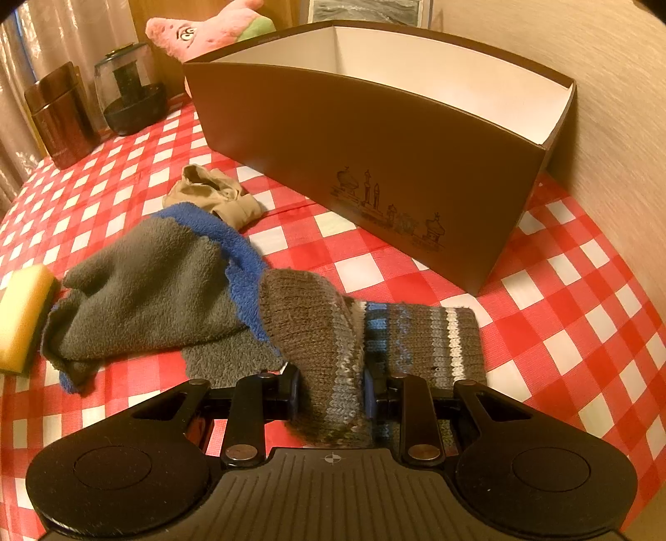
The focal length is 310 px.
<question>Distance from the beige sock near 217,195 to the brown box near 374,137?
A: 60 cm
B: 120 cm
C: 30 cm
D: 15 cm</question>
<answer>D</answer>
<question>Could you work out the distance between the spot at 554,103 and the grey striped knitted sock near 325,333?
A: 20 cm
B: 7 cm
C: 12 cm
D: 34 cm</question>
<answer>D</answer>
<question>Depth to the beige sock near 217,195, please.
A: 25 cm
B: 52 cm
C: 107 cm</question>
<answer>A</answer>
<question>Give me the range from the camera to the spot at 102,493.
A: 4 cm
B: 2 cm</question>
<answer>A</answer>
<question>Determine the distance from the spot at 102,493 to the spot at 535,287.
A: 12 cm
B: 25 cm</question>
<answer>B</answer>
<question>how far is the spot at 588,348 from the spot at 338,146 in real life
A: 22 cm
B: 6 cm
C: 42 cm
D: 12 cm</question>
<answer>A</answer>
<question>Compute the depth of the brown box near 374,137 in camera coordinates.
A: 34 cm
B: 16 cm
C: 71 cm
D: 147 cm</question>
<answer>B</answer>
